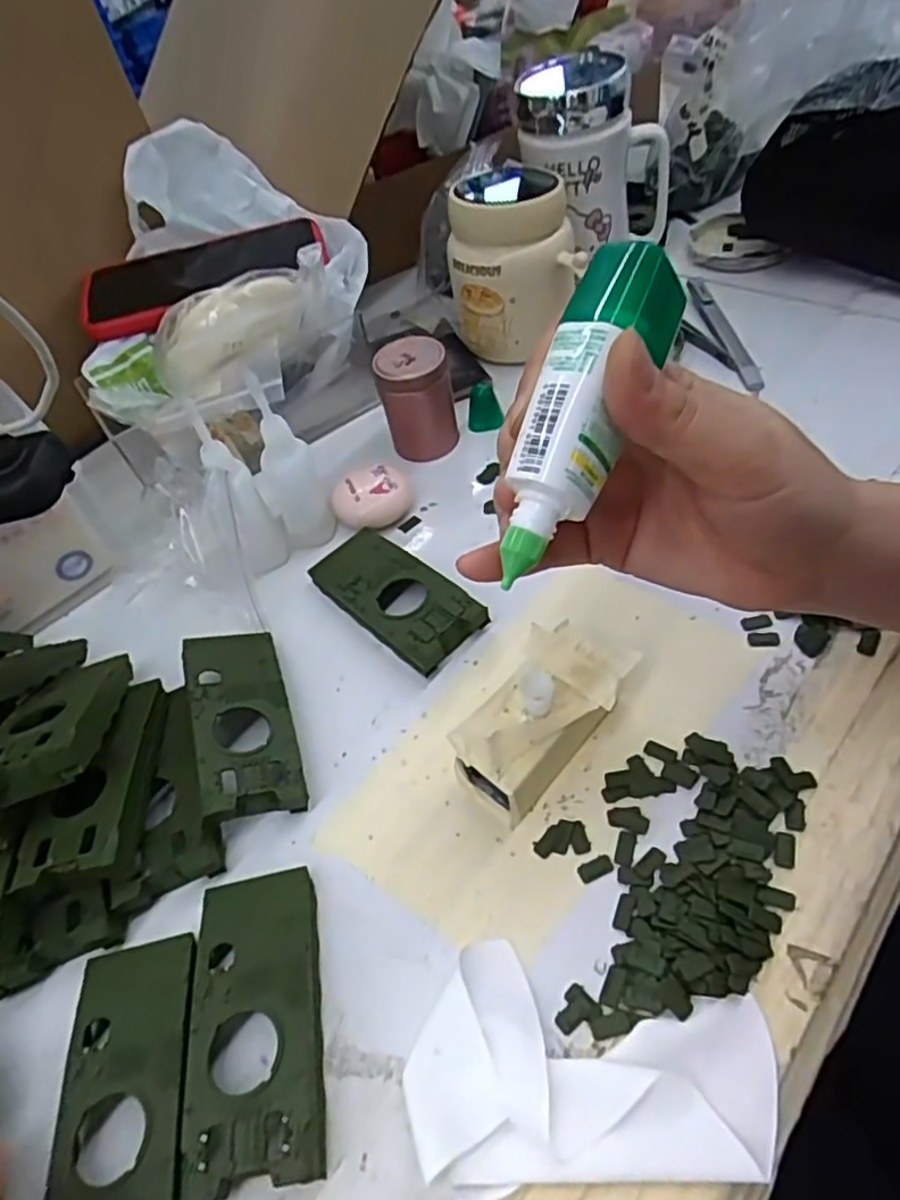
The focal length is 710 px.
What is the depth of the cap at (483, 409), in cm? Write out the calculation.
Endpoints: (485, 380), (485, 432)
Actual span ≈ 3.5 cm
Apparent span = 432 - 380 = 52 px
Distance from the camera = focal length × actual span / apparent span = 710 × 3.5 / 52 = 47.8 cm
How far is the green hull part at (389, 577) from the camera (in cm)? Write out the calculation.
Endpoints: (336, 548), (457, 647)
Actual span ≈ 8.5 cm
Apparent span = √((457 - 336)² + (647 - 548)²) = 156 px
Distance from the camera = focal length × actual span / apparent span = 710 × 8.5 / 156 = 38.7 cm
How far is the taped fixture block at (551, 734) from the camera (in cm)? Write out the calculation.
Endpoints: (630, 653), (502, 823)
Actual span ≈ 9.4 cm
Apparent span = √((630 - 502)² + (823 - 653)²) = 213 px
Distance from the camera = focal length × actual span / apparent span = 710 × 9.4 / 213 = 31.3 cm
